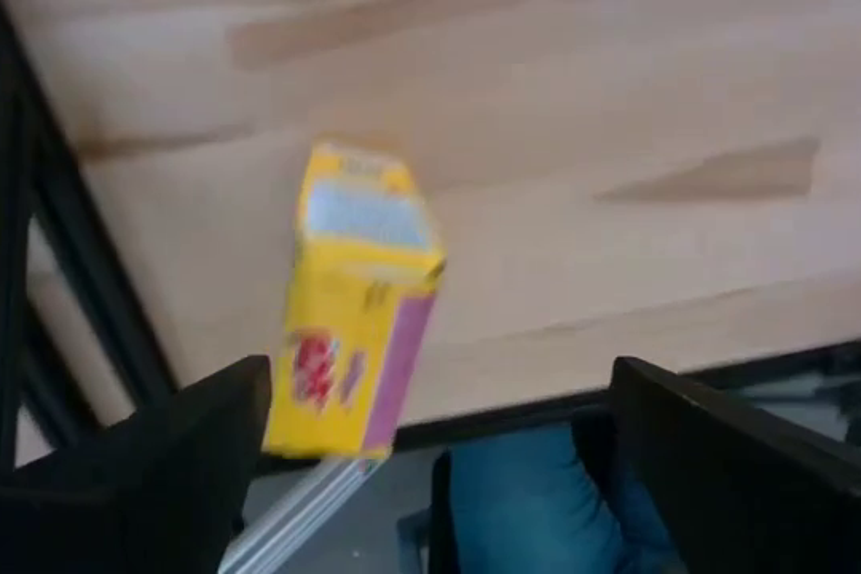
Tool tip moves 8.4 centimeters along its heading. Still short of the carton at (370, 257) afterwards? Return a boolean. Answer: false
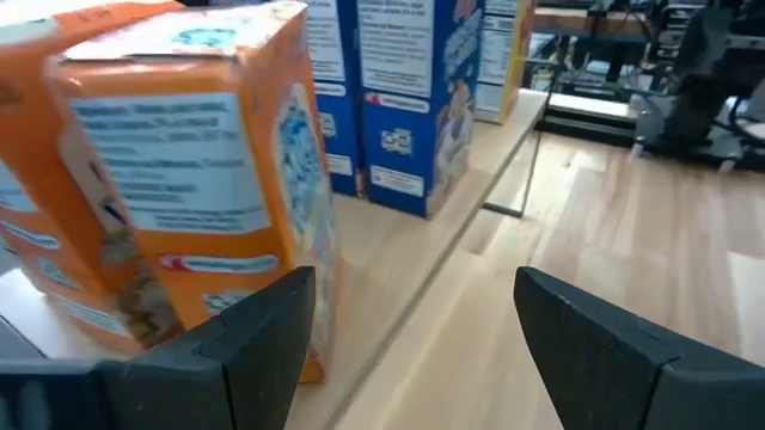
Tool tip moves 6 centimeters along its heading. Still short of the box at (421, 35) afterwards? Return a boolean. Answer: true
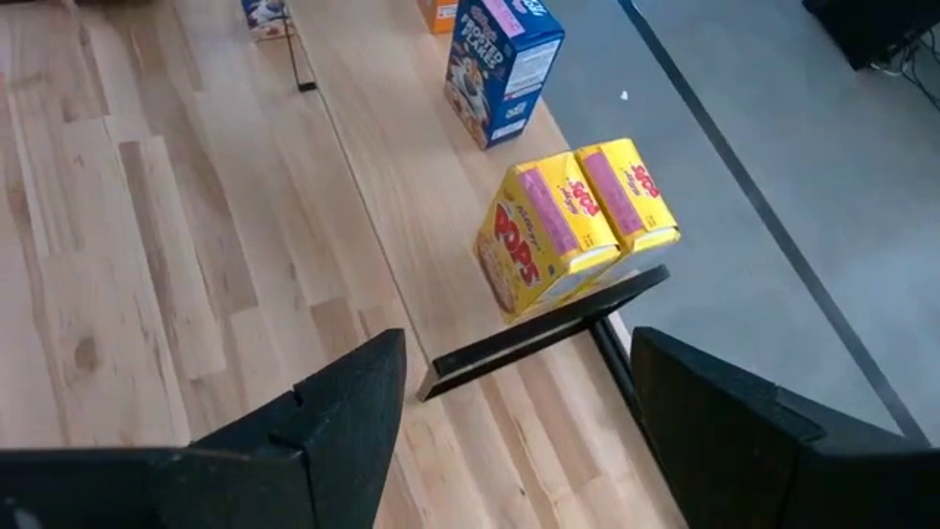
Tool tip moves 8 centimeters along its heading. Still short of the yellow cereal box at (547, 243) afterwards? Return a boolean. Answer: true
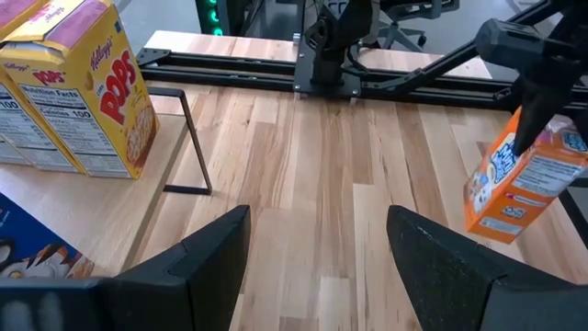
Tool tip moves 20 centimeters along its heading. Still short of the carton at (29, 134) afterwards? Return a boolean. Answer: false
